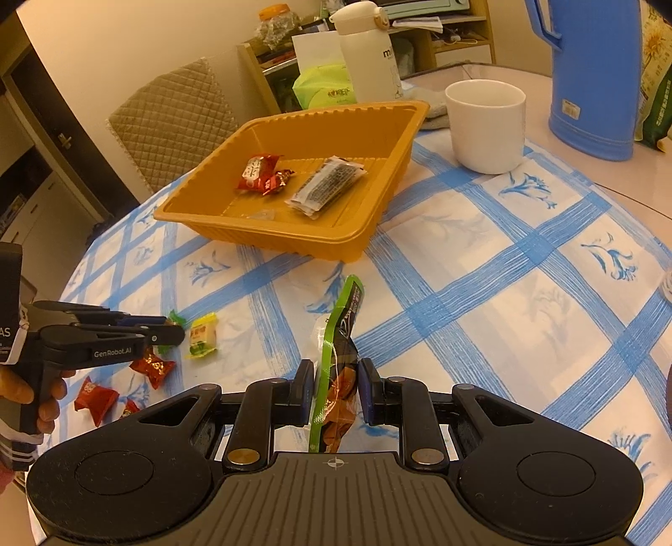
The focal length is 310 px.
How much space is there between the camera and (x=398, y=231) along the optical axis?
27.4cm

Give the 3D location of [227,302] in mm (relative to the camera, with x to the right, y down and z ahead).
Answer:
(-103, 12, 288)

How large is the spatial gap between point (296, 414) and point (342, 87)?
0.488 metres

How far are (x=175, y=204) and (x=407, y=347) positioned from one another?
0.307 meters

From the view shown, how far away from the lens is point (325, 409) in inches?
4.37

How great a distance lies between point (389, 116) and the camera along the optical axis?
1.001 ft

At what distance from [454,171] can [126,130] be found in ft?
3.676

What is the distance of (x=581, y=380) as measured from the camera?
15.3 centimetres

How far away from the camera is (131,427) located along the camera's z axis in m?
0.058

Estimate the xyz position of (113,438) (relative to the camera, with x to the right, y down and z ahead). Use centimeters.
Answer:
(-5.1, 3.4, 5.3)

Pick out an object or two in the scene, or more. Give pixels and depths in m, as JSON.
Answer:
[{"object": "green-edged snack pouch", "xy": [338, 360], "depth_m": 0.122}]

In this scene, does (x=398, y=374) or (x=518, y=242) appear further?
(x=518, y=242)

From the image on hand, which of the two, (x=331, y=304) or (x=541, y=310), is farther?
(x=331, y=304)

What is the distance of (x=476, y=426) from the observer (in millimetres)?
66

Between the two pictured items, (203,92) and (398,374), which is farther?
(203,92)

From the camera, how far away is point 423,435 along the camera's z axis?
6.5 cm

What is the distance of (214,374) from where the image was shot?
244 millimetres

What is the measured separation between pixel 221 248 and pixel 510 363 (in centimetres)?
31.2
